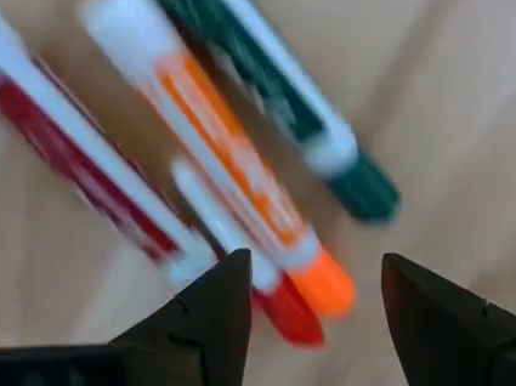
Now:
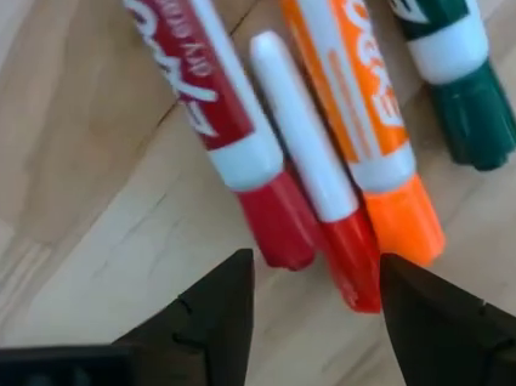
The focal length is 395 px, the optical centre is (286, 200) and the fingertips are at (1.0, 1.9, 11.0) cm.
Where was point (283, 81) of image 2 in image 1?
[203, 201]
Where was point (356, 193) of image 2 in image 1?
[280, 270]
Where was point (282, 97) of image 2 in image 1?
[205, 213]
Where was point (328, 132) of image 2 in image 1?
[246, 231]
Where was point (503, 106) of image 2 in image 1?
[378, 177]
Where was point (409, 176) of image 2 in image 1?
[316, 252]
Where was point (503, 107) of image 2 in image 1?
[378, 178]
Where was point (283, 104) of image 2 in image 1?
[207, 218]
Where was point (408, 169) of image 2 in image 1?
[315, 247]
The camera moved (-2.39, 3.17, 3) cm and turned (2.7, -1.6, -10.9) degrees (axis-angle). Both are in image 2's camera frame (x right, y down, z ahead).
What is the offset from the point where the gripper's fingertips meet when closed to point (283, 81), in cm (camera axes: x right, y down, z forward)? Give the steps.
In image 1: (203, 201)
Lens distortion: small
Corrected for the turn = (203, 201) rotated by (-2.7, 1.6, 10.9) degrees = (214, 205)
Parallax in y = 205 - 81 = 124 px
Pixels from centre = 205 - 200 = 5 px
Depth = (focal length * move down - pixels from centre * move ahead) / parallax = (395 * 3.17 - 5 * 3) / 124 = (1252.15 - 15) / 124 = 1237.15 / 124 = 10.0 cm
Right of the camera = (x - centre x) * depth / focal length = (283 - 286) * 10.0 / 395 = -0.1 cm
Down from the camera = (y - centre y) * depth / focal length = (81 - 200) * 10.0 / 395 = -3.0 cm
Offset = (right, down, depth) - fingertips = (-0.1, -3.0, 10.0) - (1.0, 1.9, 11.0) = (-1.1, -4.9, -1.0) cm
Between the fingers? no
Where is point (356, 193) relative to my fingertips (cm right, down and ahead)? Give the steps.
In image 1: (280, 270)
Lens distortion: small
Corrected for the turn = (280, 270) rotated by (-2.7, 1.6, 10.9) degrees = (276, 288)
Parallax in y = 288 - 193 = 95 px
Pixels from centre = 288 - 200 = 88 px
Depth = (focal length * move down - pixels from centre * move ahead) / parallax = (395 * 3.17 - 88 * 3) / 95 = (1252.15 - 264) / 95 = 988.15 / 95 = 10.4 cm
Right of the camera = (x - centre x) * depth / focal length = (356 - 286) * 10.4 / 395 = 1.8 cm
Down from the camera = (y - centre y) * depth / focal length = (193 - 200) * 10.4 / 395 = -0.2 cm
Offset = (right, down, depth) - fingertips = (1.8, -0.2, 10.4) - (1.0, 1.9, 11.0) = (0.8, -2.1, -0.6) cm
Between the fingers? no
